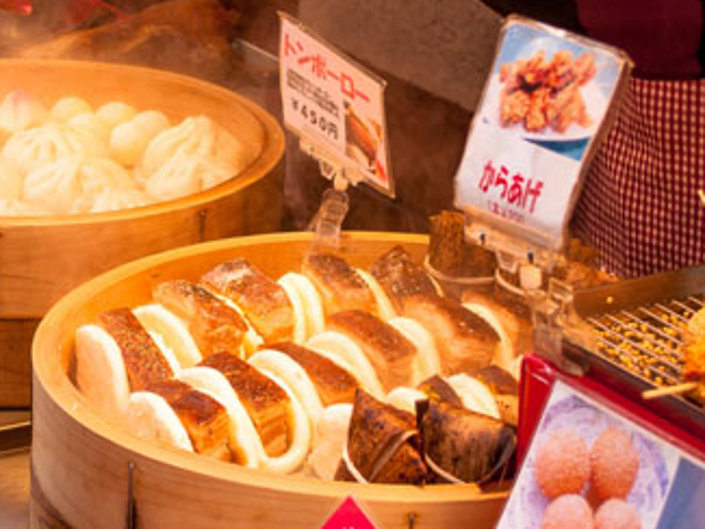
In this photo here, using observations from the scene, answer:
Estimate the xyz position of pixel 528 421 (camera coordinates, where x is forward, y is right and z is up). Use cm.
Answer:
(173, 20, -18)

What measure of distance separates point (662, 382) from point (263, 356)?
808 mm

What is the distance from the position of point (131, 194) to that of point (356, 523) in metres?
1.37

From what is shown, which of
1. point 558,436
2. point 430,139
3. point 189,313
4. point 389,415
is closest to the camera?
point 558,436

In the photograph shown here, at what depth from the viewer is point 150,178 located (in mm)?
3042

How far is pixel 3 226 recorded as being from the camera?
255 centimetres

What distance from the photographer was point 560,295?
166cm

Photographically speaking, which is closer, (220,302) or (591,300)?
(591,300)

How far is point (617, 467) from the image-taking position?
5.17 feet

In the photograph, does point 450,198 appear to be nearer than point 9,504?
No

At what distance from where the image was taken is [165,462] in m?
1.88

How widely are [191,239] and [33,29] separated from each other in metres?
1.49

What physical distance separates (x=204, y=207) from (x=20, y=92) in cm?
82

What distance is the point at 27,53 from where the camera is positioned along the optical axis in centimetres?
377

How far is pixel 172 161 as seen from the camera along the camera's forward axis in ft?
10.0

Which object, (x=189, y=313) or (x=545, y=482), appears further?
(x=189, y=313)

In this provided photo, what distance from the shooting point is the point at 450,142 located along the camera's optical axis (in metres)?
3.75

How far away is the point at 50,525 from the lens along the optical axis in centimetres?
210

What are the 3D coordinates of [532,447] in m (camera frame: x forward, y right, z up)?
(1.65, 0.19, -0.20)

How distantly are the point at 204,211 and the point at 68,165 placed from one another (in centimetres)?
37

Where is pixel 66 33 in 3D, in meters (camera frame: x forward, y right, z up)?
(3.95, -0.76, 0.61)

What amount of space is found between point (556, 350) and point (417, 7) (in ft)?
7.96

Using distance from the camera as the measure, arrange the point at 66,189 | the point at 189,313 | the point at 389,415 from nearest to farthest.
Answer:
the point at 389,415
the point at 189,313
the point at 66,189
